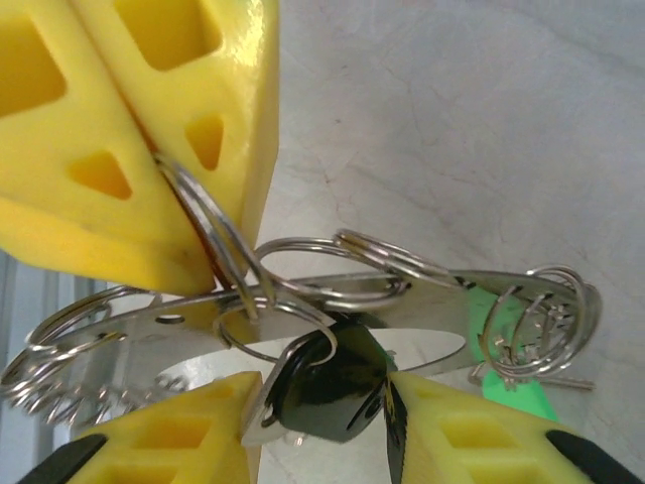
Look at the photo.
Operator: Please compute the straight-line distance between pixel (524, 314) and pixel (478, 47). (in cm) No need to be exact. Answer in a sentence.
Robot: The direct distance between pixel (524, 314) and pixel (478, 47) works out to 26 cm.
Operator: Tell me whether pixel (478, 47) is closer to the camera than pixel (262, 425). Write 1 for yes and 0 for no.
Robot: 0
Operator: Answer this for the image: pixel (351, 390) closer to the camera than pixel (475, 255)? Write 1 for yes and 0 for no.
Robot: 1
